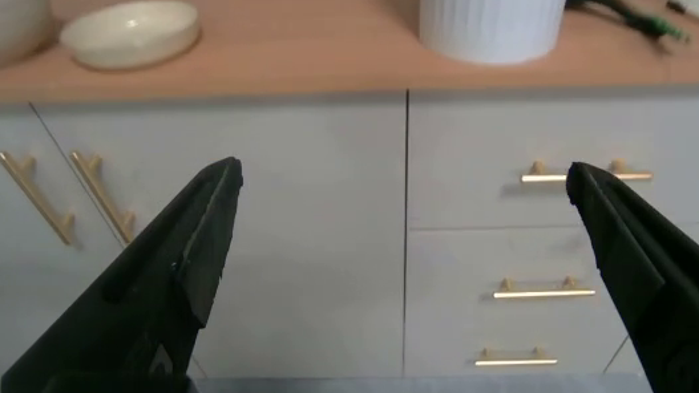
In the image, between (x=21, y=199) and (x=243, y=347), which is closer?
(x=21, y=199)

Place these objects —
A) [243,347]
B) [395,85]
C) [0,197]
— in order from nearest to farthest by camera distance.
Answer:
1. [395,85]
2. [0,197]
3. [243,347]

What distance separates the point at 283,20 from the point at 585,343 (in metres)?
0.749

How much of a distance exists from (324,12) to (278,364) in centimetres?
69.4

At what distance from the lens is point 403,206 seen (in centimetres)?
52.9

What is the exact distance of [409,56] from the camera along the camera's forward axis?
404 mm

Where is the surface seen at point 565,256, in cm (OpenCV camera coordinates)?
(30.3, 8.4, 59.3)

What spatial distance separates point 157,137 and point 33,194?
0.174 m

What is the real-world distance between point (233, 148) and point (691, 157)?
1.655ft

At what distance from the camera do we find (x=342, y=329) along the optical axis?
2.528 ft

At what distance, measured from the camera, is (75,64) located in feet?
1.412

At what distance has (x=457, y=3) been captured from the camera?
366mm

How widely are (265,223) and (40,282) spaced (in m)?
0.386

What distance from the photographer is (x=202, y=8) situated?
503 millimetres

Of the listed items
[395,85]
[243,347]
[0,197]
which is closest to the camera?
[395,85]

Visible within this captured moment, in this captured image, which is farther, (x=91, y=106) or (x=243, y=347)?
(x=243, y=347)

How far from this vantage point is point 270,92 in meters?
0.397

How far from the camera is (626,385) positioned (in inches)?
34.65

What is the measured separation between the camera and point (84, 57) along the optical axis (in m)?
0.413

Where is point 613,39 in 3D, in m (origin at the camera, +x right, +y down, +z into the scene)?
(0.270, -0.161, 0.422)

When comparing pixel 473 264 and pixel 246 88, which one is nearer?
pixel 246 88

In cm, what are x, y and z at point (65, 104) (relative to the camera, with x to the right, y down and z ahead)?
(-27.8, -9.1, 44.2)

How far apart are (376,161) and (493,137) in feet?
0.417
